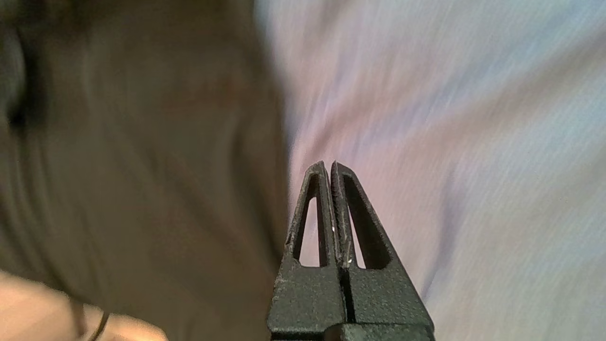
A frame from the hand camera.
- the spot at pixel (199,274) depth value: 219 mm
- the spot at pixel (190,287) z-depth: 224 mm
- measured depth of the spot at pixel (226,211): 199 mm
- the spot at pixel (386,106) z-depth: 161 mm
- depth at the spot at pixel (532,295): 157 mm
- viewer distance to the spot at pixel (309,49): 165 mm
